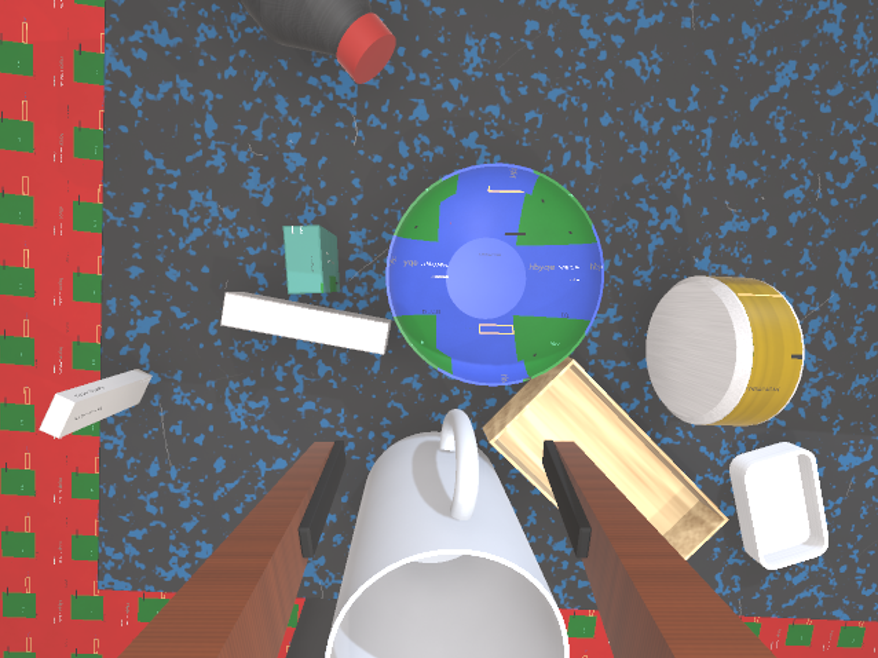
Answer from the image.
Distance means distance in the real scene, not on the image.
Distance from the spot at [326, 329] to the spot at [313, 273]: 4.1 cm
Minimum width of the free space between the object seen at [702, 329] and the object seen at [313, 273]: 20.4 cm
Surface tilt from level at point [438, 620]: 90 deg
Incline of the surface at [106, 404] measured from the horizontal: 90 deg
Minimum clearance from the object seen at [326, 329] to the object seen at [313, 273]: 0.8 cm
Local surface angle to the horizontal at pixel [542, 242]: 33 deg
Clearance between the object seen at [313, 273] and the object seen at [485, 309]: 3.2 cm
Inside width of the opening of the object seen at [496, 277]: 12.2 cm
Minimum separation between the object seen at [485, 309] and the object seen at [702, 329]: 4.8 cm
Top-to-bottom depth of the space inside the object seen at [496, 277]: 3.3 cm
